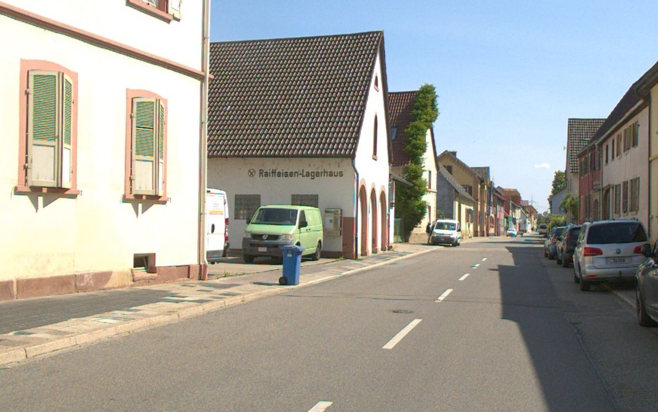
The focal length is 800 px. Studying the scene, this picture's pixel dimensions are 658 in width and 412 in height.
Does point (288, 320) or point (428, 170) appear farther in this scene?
point (428, 170)

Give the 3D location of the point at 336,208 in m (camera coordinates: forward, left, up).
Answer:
(32.67, -0.32, -0.11)

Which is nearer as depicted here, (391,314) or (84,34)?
(391,314)

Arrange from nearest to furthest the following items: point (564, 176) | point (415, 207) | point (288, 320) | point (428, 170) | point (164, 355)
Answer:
point (164, 355)
point (288, 320)
point (415, 207)
point (428, 170)
point (564, 176)

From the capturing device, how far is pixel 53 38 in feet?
46.6

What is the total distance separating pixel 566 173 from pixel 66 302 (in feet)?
228

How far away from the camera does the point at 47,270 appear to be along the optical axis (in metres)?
14.1

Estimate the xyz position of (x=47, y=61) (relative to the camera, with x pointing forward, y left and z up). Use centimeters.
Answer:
(1405, 482, 236)

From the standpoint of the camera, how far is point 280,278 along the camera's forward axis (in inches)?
843

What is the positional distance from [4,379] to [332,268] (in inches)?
763

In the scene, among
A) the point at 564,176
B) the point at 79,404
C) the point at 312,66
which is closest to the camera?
the point at 79,404

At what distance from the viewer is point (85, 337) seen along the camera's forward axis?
10.1 meters

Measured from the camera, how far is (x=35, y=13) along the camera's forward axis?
13.8m

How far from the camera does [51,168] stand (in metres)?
13.9

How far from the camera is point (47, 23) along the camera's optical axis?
45.8 feet

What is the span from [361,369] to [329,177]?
2450 cm

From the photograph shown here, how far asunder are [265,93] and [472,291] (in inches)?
808

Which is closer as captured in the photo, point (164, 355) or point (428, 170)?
point (164, 355)

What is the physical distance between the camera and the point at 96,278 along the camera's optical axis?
50.0ft

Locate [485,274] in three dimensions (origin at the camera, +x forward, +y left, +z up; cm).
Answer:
(2456, -481, -200)

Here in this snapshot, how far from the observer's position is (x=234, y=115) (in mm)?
35812

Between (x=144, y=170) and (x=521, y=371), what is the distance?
1014cm

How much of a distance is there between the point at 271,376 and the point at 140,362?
1.60m
